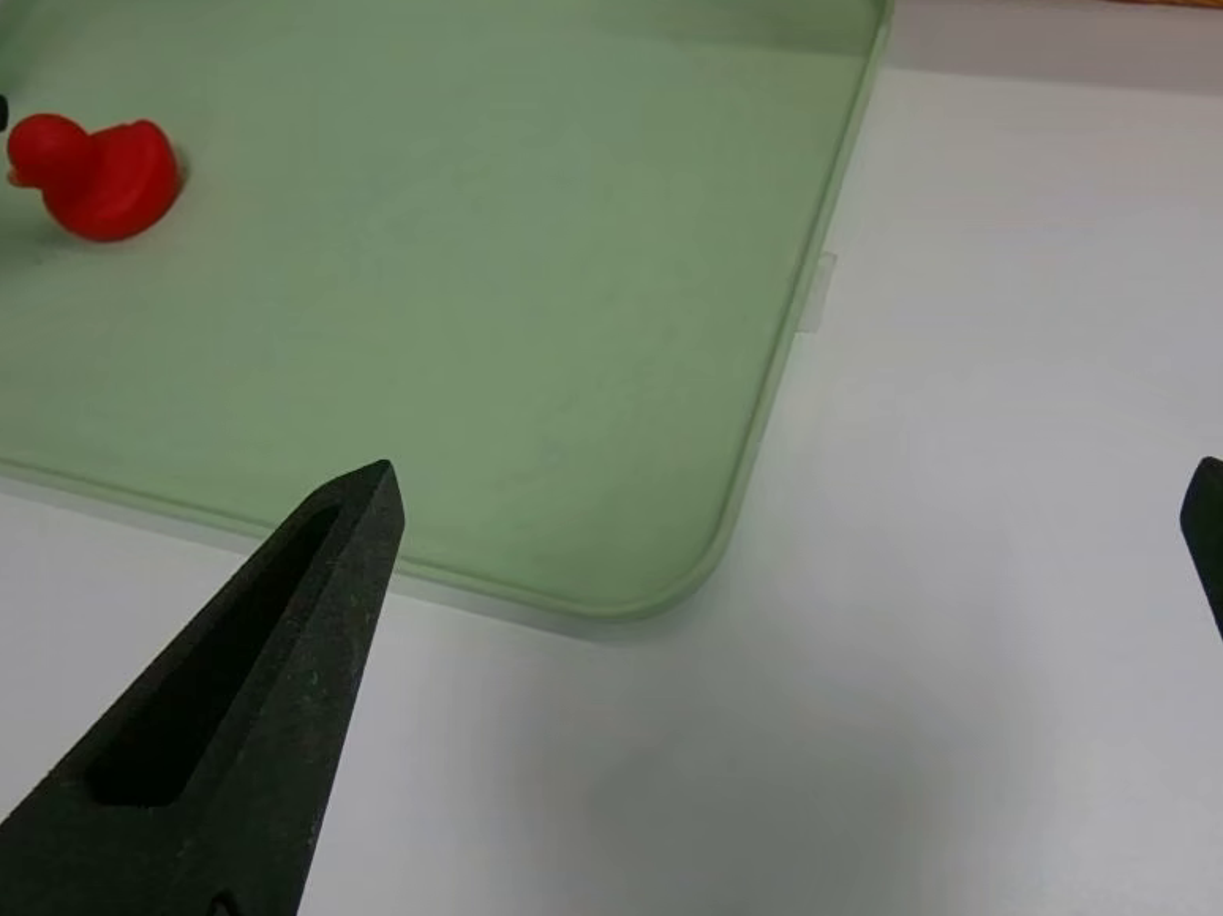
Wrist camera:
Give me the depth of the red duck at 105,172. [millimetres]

364 mm.

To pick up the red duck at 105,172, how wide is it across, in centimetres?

3.7 cm.

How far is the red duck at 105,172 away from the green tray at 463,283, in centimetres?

14.3 cm.

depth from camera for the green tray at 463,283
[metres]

0.342 m.

